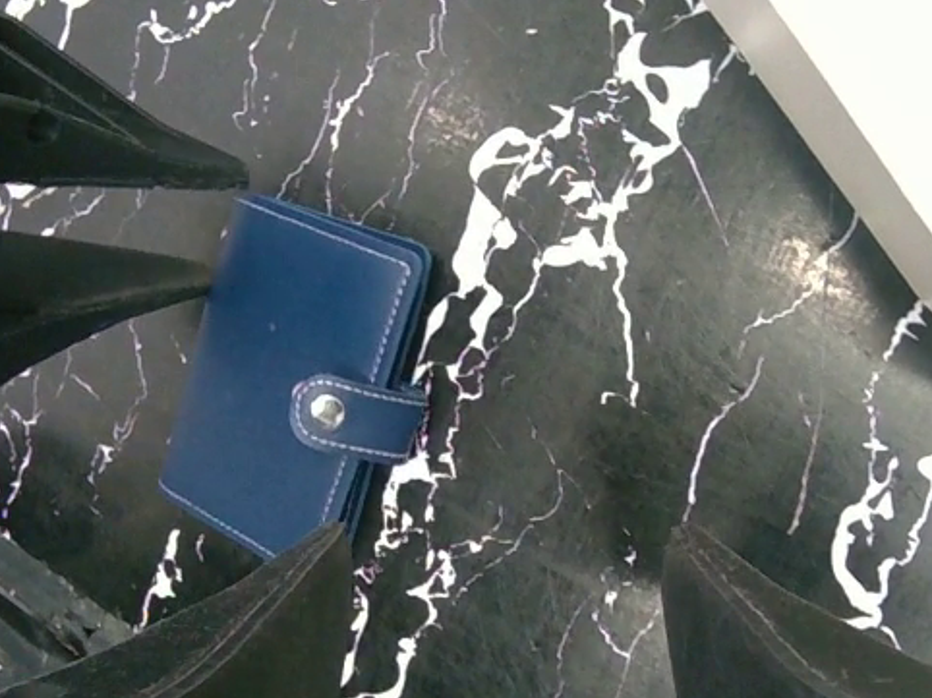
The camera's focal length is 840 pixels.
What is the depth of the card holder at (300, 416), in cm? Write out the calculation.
Physical size ≈ 10.5 cm
Opposite edges: (260, 554), (354, 225)
Size in the image = sqrt((354 - 260)^2 + (554 - 225)^2) = 342 px
Distance = focal length * physical size / size in the image = 840 * 10.5 / 342 = 25.8 cm
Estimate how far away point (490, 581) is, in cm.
25.8
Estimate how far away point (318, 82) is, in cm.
27.4
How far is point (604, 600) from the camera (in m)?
0.24
